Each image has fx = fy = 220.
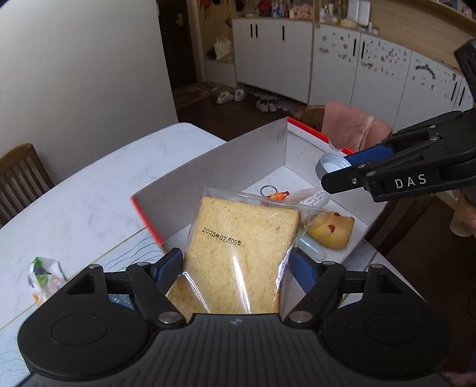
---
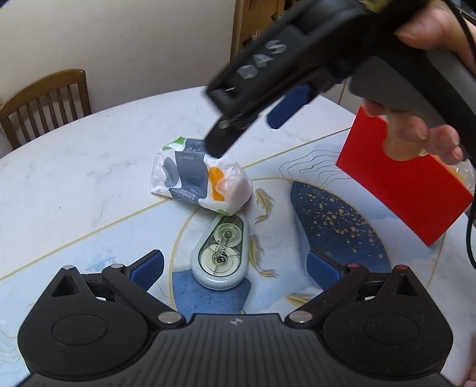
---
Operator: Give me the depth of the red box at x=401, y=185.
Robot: Depth: 24.4 cm.
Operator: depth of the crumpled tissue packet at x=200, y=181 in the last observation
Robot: The crumpled tissue packet at x=200, y=181 in the last observation sits about 21.2 cm away.
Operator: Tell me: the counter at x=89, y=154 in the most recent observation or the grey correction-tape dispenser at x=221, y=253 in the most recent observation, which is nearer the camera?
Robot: The grey correction-tape dispenser, I think.
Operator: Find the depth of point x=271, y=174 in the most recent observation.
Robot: Roughly 29.3 cm from the viewpoint.
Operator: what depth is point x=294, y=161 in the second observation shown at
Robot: 31.7 cm, roughly.
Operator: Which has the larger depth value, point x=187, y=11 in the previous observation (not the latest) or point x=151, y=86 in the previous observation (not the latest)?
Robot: Farther: point x=187, y=11 in the previous observation (not the latest)
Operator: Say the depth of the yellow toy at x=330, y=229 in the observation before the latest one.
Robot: The camera is 26.9 cm from the yellow toy at x=330, y=229 in the observation before the latest one.
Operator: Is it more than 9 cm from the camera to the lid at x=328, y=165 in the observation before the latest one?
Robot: Yes.
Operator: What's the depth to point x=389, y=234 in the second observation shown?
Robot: Around 24.1 cm.
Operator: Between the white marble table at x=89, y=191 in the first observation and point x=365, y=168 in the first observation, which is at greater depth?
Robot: The more distant is the white marble table at x=89, y=191 in the first observation.
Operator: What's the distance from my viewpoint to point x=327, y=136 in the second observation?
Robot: I'd estimate 38.6 cm.
